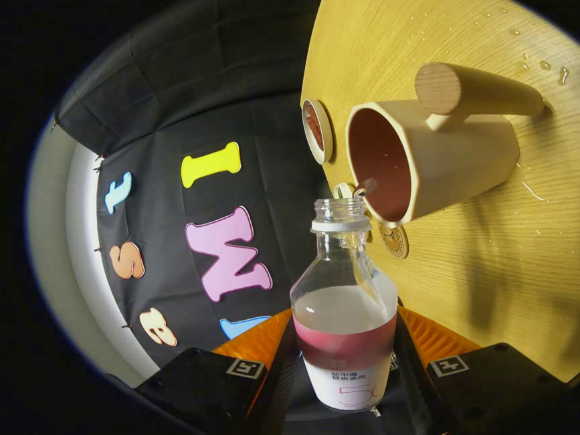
please estimate depth for the surface at [441, 154]
Give it in mm.
About 81 mm from the camera.
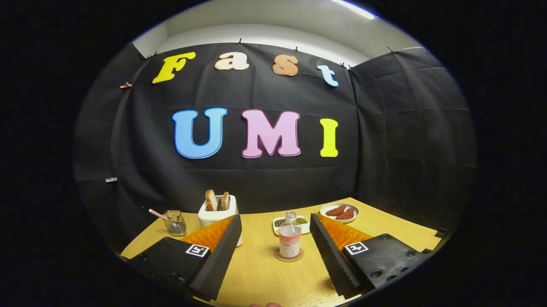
please estimate depth for the white plate at [339, 212]
Give it in mm.
About 596 mm from the camera.
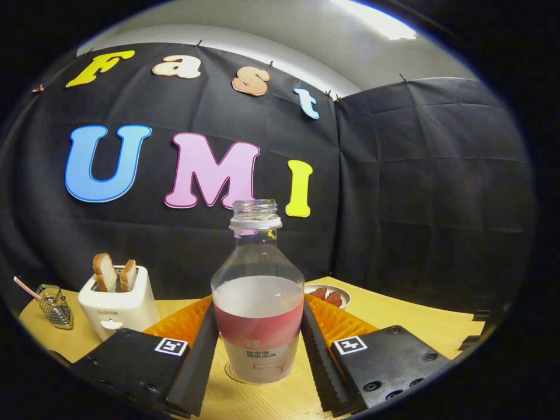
please estimate depth for the white toaster at [118, 303]
Give it in mm.
About 168 mm from the camera.
